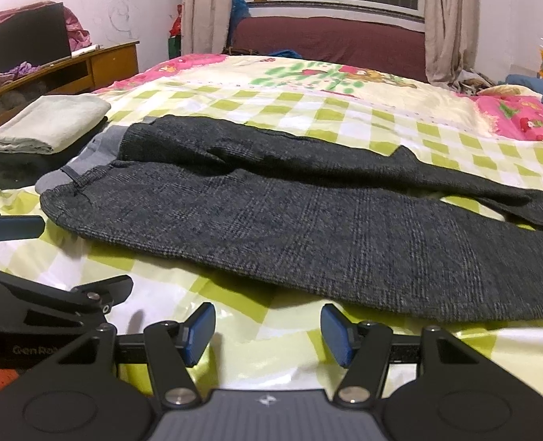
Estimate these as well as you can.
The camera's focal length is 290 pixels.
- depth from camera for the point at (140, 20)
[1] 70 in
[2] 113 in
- [1]
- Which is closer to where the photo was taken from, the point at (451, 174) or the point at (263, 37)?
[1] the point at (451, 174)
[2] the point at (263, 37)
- [1]
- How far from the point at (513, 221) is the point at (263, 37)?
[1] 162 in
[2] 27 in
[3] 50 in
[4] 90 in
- [4]
